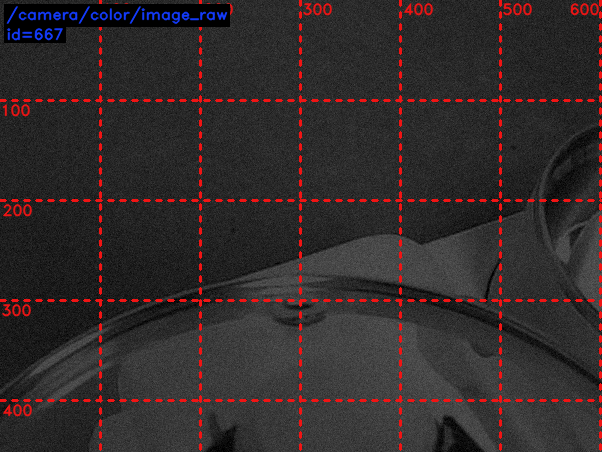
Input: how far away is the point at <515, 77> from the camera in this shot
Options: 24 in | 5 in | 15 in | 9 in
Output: 24 in
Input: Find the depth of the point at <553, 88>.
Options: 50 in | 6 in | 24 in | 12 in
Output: 24 in
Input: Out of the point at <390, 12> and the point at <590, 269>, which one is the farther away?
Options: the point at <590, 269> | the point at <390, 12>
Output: the point at <390, 12>
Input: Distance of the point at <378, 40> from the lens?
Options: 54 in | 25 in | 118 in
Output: 25 in
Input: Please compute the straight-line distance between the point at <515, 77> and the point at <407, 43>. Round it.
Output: 4 in
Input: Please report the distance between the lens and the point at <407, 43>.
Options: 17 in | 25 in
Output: 25 in
